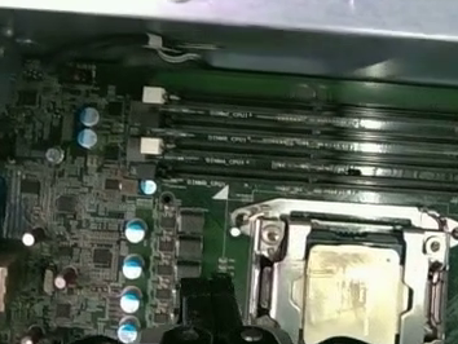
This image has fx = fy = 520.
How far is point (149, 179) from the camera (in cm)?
20.8
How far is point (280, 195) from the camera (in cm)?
22.0
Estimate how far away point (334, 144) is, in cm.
22.0
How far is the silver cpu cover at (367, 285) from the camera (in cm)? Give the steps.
Real size ≈ 8.2 cm
Edges: (250, 278), (445, 290)
Apparent size = sqrt((445 - 250)^2 + (290 - 278)^2) = 195 px
Distance = focal length * real size / apparent size = 520 * 8.2 / 195 = 21.9 cm
